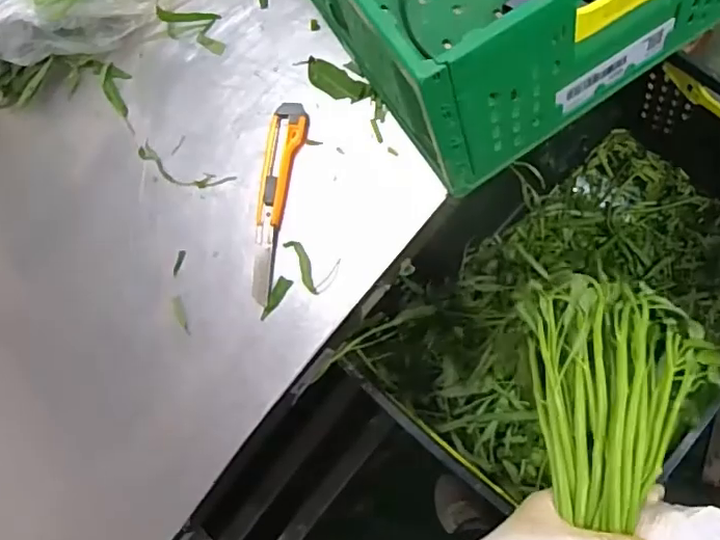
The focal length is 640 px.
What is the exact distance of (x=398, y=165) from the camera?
0.652 metres

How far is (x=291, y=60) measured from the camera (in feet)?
2.402

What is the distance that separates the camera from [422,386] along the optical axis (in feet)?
2.795

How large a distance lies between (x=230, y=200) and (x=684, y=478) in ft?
3.358

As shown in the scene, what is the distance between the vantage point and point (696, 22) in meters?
0.557

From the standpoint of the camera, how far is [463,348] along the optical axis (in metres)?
0.844

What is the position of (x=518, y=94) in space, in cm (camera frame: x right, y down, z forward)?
(13.0, -14.6, 50.5)

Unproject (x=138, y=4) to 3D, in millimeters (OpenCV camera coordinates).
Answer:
(-338, -343, 813)

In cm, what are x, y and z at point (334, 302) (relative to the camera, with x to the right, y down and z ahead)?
(-2.6, 3.2, 63.5)

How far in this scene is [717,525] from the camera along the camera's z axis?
356mm

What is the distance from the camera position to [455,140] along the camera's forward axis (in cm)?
51.1

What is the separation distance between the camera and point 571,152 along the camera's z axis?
98.2cm

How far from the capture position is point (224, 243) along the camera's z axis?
683mm
